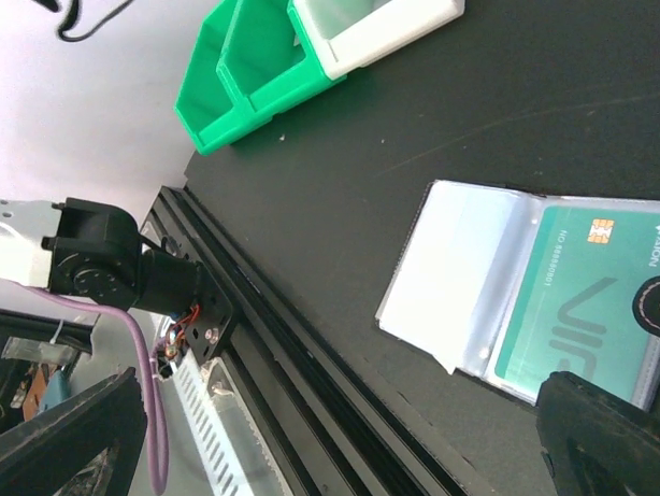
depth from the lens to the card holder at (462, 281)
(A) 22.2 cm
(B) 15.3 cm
(A) 22.2 cm
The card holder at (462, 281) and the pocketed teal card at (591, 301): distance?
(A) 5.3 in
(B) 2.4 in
(B) 2.4 in
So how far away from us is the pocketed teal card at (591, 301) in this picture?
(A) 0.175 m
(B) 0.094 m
(A) 0.175 m
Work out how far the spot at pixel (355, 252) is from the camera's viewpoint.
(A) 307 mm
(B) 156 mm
(A) 307 mm
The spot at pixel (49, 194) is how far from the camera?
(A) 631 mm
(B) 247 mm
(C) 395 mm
(A) 631 mm
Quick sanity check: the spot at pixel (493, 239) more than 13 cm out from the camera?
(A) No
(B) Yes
(B) Yes
